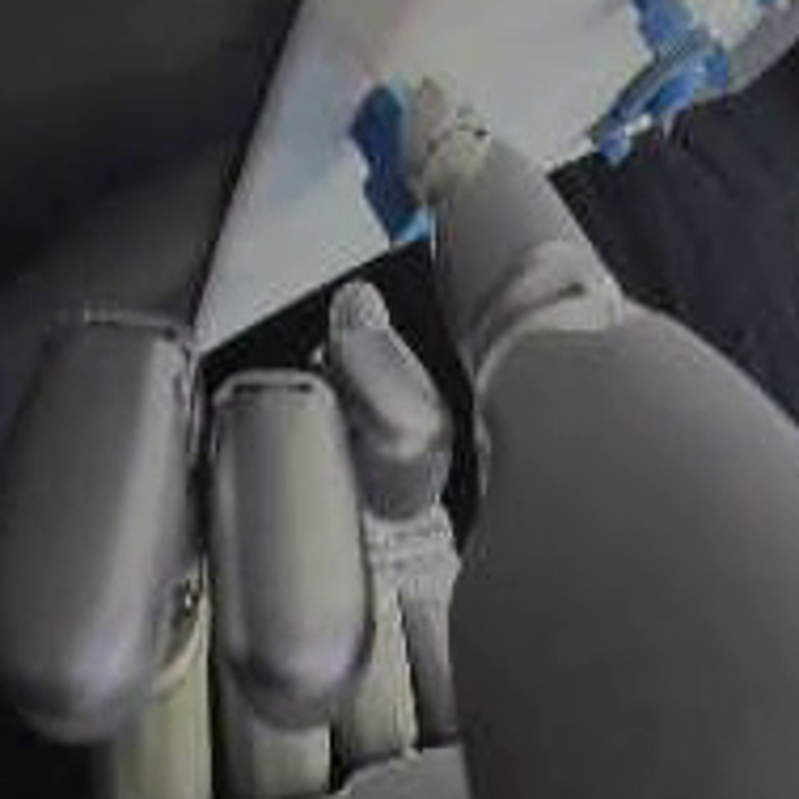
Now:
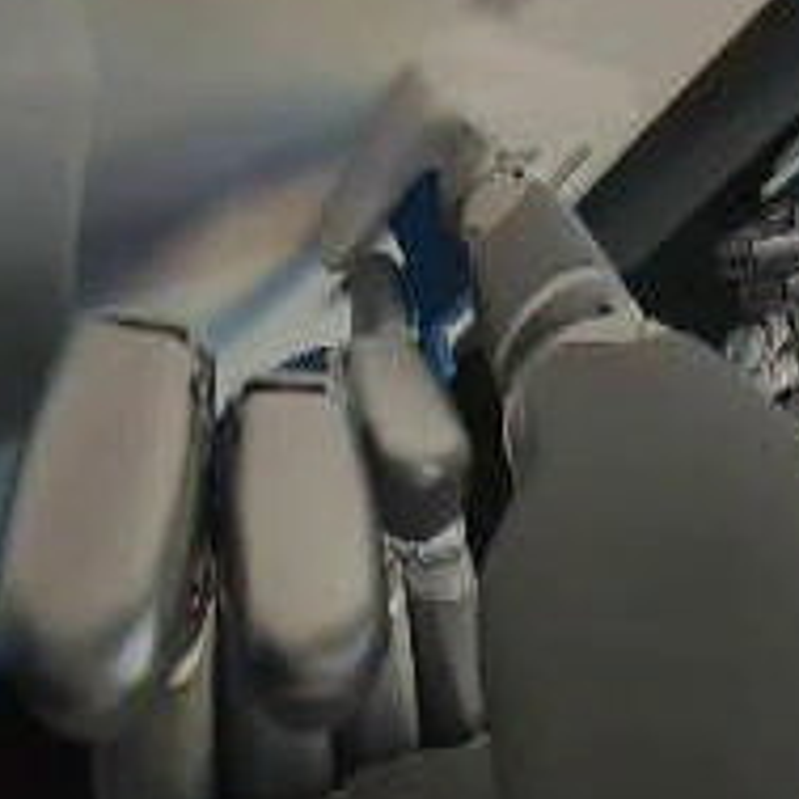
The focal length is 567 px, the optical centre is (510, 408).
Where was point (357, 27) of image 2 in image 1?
out of view
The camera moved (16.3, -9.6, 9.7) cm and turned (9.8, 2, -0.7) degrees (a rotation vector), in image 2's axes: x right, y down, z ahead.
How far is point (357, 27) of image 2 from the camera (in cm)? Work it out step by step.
Same point in image 1: out of view, so can't triangulate
Depth by eye ≈ 8.5 cm
